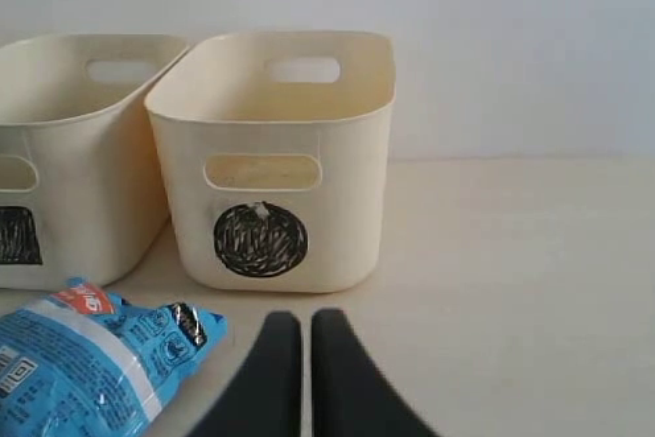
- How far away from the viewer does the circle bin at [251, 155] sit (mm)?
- 427 mm
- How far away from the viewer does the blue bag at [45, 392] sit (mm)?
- 331 mm
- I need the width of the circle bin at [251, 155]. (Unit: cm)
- 15.7 cm
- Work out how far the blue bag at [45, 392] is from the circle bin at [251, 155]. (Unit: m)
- 0.183 m
